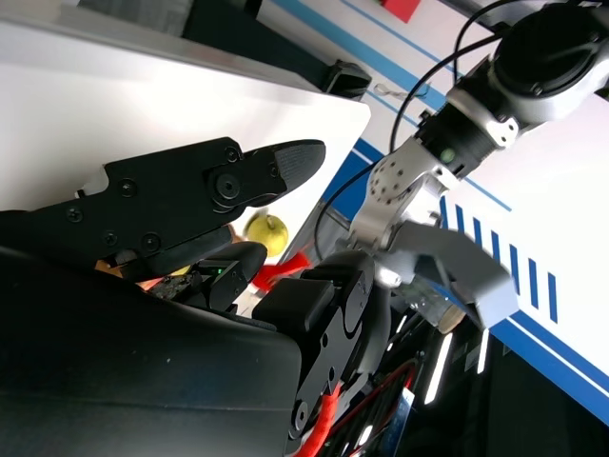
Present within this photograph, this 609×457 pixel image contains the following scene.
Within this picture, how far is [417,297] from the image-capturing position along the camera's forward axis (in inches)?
64.91

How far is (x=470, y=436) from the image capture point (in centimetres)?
316.7

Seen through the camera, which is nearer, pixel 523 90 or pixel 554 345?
pixel 523 90

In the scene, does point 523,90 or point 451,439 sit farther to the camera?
point 451,439

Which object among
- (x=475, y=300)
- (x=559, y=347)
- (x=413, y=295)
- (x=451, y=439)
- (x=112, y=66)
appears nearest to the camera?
(x=112, y=66)

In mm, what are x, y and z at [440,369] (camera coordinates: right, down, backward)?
(1413, 1473, -3968)

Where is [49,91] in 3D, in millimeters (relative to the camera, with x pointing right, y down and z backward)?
(-127, -69, -184)

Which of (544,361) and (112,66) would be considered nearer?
(112,66)

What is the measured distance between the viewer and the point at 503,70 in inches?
11.23

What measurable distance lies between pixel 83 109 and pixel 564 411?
3.36m

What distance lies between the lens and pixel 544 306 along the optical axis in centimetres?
104.6

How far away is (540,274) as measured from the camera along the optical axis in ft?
3.41

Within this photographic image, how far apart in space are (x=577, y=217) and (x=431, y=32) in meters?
0.65

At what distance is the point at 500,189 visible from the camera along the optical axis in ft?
3.46

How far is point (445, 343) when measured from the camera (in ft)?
13.82

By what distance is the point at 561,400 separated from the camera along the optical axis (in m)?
2.68

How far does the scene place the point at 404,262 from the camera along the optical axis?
326 millimetres

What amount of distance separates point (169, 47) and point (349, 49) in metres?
1.11

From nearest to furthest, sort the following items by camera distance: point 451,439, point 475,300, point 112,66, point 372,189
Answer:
point 112,66 → point 475,300 → point 372,189 → point 451,439

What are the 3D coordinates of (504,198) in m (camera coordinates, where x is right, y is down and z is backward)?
(0.558, -0.092, -1.053)

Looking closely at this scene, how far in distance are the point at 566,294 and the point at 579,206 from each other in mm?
244

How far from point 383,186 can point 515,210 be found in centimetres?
86.0

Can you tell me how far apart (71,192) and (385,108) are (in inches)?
43.96
